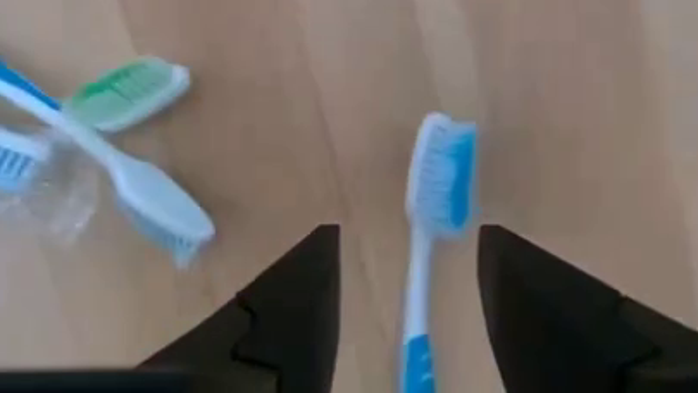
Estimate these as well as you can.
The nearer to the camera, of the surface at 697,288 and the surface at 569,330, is the surface at 569,330.
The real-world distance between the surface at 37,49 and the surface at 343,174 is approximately 9.6 cm.
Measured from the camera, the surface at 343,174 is 16.2 cm away.
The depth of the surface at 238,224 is 16.7 cm.
